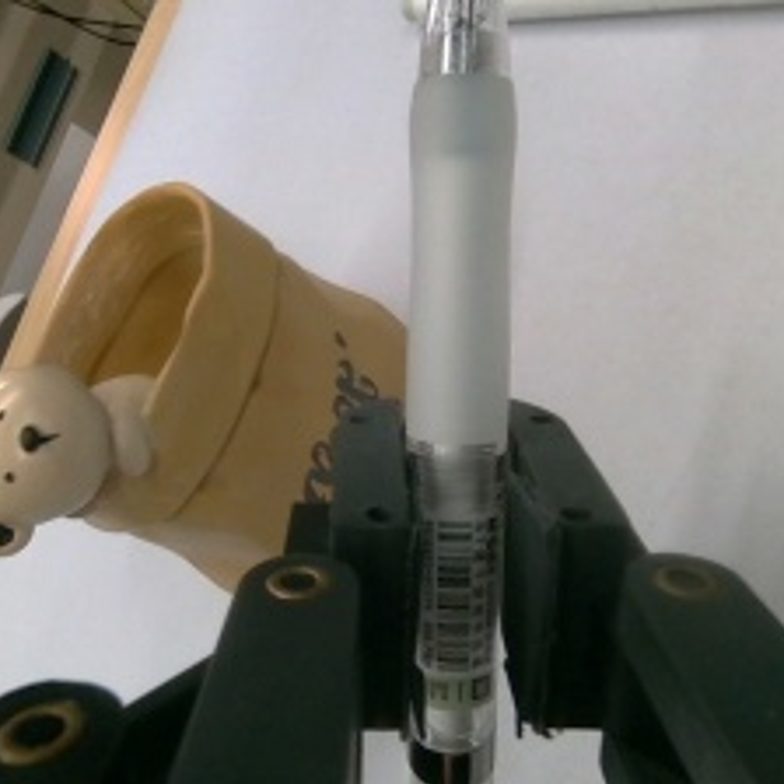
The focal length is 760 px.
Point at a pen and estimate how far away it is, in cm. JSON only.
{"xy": [463, 89], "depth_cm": 8.1}
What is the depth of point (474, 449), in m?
0.09
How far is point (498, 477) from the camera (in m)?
0.09
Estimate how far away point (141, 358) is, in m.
0.20
